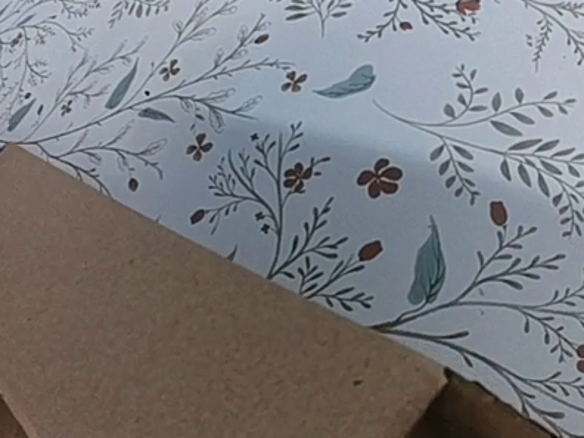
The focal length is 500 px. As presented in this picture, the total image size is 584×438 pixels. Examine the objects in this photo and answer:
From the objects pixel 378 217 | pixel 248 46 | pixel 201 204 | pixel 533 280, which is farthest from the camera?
pixel 248 46

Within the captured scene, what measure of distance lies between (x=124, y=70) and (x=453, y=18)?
7.63 inches

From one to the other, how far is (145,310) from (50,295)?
0.027 metres

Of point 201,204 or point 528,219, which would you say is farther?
point 201,204

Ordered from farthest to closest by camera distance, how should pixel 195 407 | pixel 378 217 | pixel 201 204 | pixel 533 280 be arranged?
pixel 201 204 > pixel 378 217 > pixel 533 280 > pixel 195 407

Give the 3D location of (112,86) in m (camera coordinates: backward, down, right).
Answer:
(-0.290, -0.081, -0.111)

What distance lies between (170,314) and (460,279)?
112 mm

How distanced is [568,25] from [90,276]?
20.2cm

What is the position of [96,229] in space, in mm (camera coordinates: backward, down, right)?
(-116, 2, -47)

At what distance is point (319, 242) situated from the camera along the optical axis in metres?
0.196

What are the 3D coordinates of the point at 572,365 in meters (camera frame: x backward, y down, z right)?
(-0.142, 0.048, 0.091)

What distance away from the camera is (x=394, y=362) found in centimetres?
7.6

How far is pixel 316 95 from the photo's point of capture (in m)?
0.221

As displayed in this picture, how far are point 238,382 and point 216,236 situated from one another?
0.467 ft

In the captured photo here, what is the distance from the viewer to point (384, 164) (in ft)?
0.640

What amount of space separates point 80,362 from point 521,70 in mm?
186

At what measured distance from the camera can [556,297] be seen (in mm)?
151

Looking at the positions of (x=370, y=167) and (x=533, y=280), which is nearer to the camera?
(x=533, y=280)

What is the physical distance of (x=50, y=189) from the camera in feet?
0.443

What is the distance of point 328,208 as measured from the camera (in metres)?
0.199

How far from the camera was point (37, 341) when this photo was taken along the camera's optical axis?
0.094 metres

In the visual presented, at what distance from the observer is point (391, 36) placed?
0.708 feet

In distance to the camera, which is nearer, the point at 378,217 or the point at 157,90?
the point at 378,217
